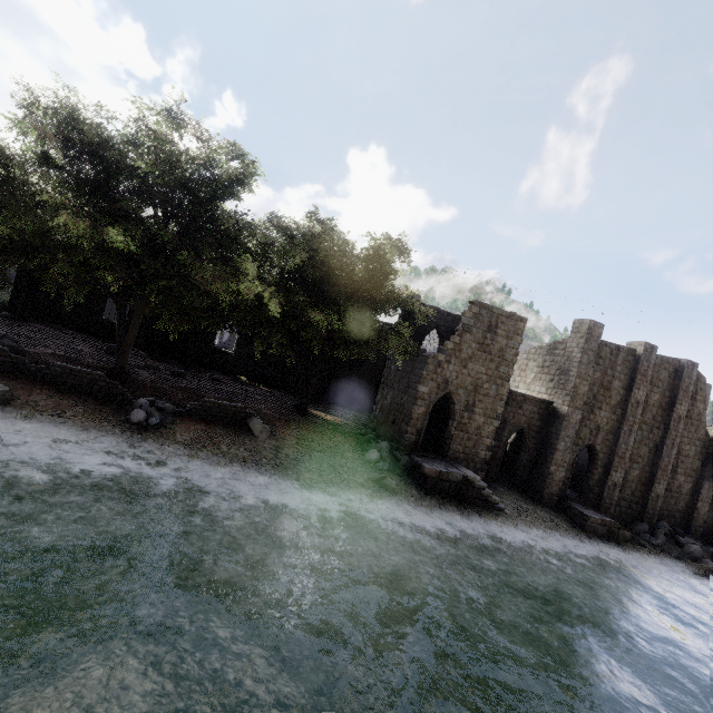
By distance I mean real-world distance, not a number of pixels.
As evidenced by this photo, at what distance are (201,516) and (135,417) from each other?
5.53 m

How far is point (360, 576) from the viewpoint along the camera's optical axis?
10859mm

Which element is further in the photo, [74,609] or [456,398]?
[456,398]

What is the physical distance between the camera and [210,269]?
13.8 metres

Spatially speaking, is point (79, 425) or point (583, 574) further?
point (583, 574)

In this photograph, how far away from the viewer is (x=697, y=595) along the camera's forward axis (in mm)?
19391

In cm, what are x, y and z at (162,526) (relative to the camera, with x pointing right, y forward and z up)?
(-538, 988, -471)

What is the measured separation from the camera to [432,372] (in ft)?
68.3

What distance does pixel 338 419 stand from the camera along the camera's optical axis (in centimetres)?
2453

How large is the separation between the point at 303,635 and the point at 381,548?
4.91 meters

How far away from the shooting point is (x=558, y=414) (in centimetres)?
2414

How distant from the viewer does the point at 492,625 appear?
1087 cm

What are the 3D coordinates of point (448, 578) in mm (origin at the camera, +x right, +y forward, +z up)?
(3201, 12414, -7739)

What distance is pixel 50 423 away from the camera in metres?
12.0

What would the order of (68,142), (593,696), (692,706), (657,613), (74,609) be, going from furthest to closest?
(657,613) → (68,142) → (692,706) → (593,696) → (74,609)

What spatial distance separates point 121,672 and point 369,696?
4.70m

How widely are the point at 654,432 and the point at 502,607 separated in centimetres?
2225

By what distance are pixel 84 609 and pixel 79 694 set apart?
1672 mm

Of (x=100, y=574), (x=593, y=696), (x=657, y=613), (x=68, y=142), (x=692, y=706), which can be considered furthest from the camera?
(x=657, y=613)

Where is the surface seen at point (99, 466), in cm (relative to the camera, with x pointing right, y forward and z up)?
(-808, 1122, -345)

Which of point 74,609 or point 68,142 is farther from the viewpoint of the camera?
point 68,142

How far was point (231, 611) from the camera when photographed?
26.9ft

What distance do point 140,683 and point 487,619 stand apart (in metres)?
9.52
